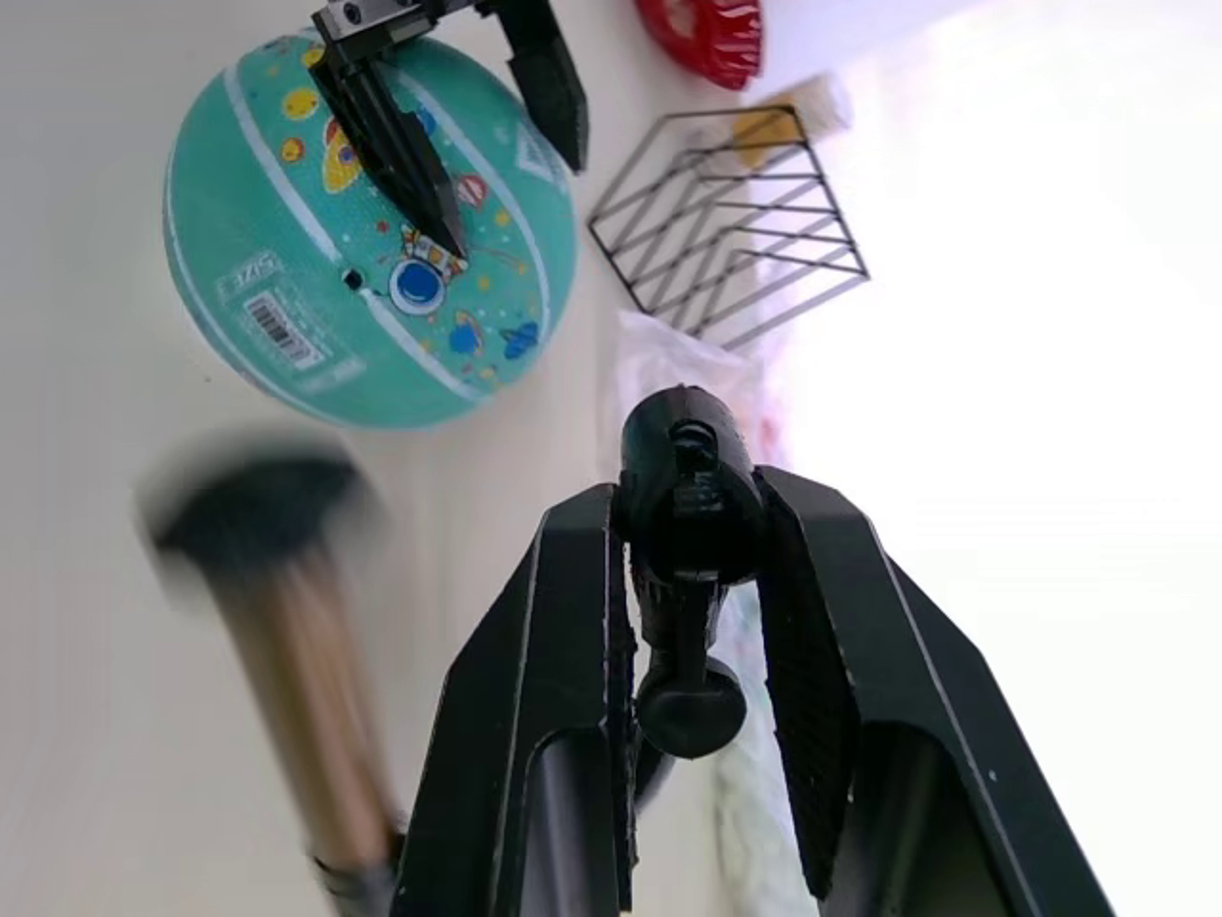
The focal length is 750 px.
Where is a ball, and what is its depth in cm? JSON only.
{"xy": [312, 285], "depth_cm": 27.8}
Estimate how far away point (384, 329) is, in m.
0.290
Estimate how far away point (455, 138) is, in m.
0.283
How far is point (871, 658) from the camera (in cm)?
6.4
